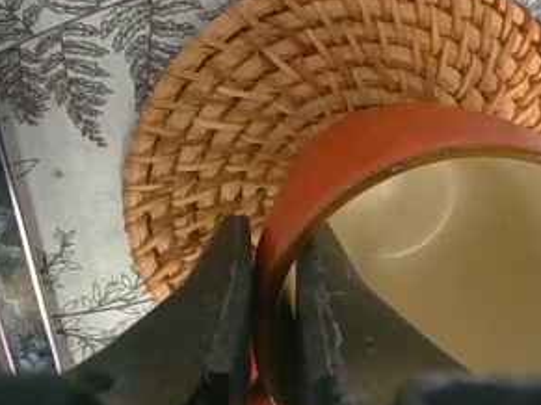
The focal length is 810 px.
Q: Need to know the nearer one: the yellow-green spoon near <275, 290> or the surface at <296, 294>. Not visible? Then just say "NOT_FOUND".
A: NOT_FOUND
Q: Locate a round woven brown coaster and estimate the distance from the camera (centimetres). Not visible? Then just say "NOT_FOUND".
A: <322, 52>, 16.6 centimetres
Q: dist the surface at <229, 242> to the surface at <250, 195>, in centimetres?
A: The direct distance between the surface at <229, 242> and the surface at <250, 195> works out to 5.1 centimetres.
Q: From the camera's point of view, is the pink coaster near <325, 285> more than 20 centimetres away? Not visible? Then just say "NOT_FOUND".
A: NOT_FOUND
